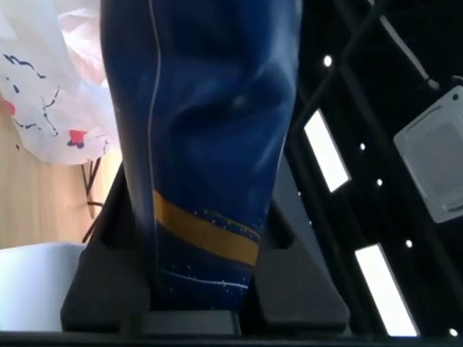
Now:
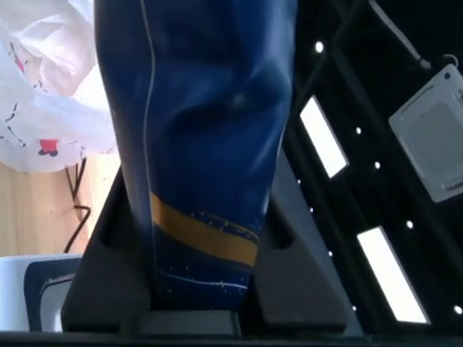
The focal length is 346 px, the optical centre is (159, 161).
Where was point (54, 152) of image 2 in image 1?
[81, 145]
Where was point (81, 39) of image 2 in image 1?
hidden
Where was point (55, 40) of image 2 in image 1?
[81, 34]
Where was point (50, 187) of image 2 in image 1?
[68, 181]
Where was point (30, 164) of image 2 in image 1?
[55, 155]
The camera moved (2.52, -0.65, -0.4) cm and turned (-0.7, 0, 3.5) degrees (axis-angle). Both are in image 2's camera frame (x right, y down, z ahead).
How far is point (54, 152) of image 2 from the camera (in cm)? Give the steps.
Match in image 1: (81, 145)
Lens distortion: small
With the camera's turn undone = (81, 145) rotated by (0.7, 0, -3.5) degrees = (80, 146)
Disparity in x = 80 - 54 = 26 px
Pixels from centre = 80 - 159 = -79 px
Depth = (focal length * move right - pixels from centre * move ahead) / disparity = (346 * 2.52 - (-79) * (-0.4)) / 26 = (871.92 - 31.6) / 26 = 840.32 / 26 = 32.3 cm
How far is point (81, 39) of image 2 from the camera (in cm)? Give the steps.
Match in image 1: hidden, so can't triangulate
Estimated depth: about 42.4 cm
